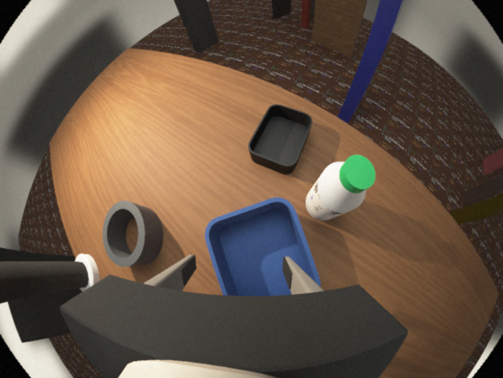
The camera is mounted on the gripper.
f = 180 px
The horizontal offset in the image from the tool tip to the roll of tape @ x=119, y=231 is 220 millimeters to the left.
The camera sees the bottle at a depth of 144 millimeters.
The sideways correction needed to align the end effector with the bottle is 88 millimeters to the right.
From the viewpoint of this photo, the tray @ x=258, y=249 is 235 millimeters away.
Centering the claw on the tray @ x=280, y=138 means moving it 56 millimeters to the right and 138 millimeters up.
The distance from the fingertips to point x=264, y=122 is 212 millimeters.
